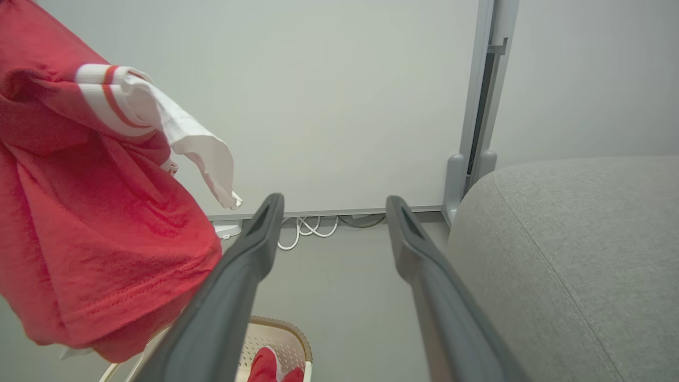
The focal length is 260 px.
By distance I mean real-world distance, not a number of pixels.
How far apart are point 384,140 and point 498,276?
0.427 meters

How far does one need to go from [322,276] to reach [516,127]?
0.612m

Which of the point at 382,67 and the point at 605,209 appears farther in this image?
the point at 382,67

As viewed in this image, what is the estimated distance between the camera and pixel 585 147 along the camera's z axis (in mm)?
633

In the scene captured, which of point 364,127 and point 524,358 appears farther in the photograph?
point 364,127

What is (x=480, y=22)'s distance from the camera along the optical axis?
0.509 metres

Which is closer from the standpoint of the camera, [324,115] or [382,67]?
[382,67]

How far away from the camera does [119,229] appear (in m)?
0.144

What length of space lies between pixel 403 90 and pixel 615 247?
469mm

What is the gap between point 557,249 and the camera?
253 mm

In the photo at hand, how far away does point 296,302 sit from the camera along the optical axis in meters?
0.622

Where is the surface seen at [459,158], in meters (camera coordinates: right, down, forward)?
(0.315, -0.079, 0.665)

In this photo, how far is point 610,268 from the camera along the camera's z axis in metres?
0.215

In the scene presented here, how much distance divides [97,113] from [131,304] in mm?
99

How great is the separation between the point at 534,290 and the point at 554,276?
0.022 m

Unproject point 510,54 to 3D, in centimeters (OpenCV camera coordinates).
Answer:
(36.9, -28.8, 53.8)

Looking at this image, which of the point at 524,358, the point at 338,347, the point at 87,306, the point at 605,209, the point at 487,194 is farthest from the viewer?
the point at 338,347

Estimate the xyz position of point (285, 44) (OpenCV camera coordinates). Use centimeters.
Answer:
(-11.1, -31.2, 55.3)

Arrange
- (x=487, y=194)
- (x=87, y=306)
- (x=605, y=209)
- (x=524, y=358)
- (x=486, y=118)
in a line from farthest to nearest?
1. (x=486, y=118)
2. (x=487, y=194)
3. (x=605, y=209)
4. (x=524, y=358)
5. (x=87, y=306)

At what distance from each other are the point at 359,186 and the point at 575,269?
1.757ft

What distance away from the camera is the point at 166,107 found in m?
0.124

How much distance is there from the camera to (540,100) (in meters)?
0.583

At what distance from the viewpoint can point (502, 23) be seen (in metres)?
0.508
